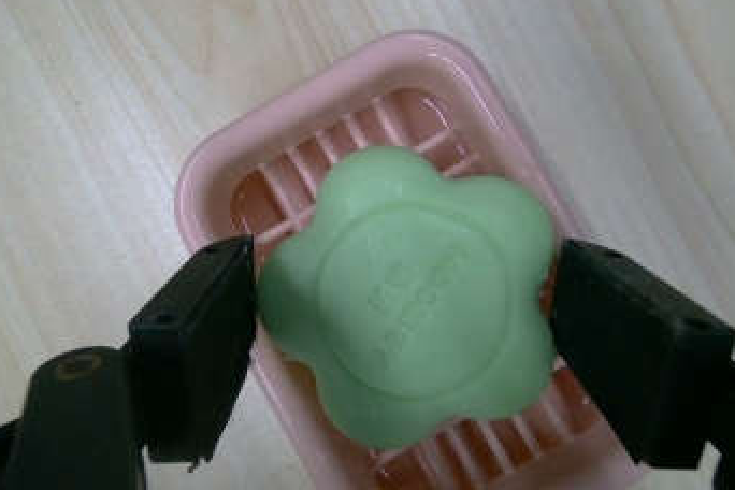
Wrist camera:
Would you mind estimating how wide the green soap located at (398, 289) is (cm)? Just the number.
5.5

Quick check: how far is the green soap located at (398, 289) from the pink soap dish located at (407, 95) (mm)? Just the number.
56

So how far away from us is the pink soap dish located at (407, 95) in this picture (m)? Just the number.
0.123

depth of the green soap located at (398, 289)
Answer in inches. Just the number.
3.7

